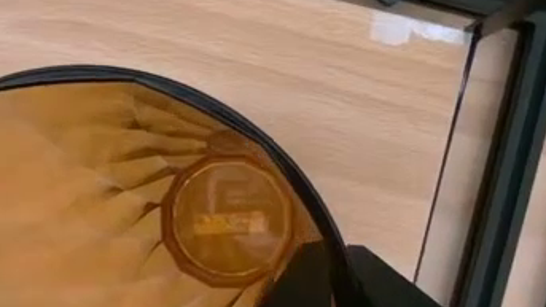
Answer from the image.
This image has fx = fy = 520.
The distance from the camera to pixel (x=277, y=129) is 9.6 in.
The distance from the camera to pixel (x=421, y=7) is 10.7 in.
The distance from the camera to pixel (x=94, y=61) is 9.6 in.
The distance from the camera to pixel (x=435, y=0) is 10.5 in.
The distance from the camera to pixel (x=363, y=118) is 9.5 in.
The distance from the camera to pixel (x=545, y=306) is 11.0 in.
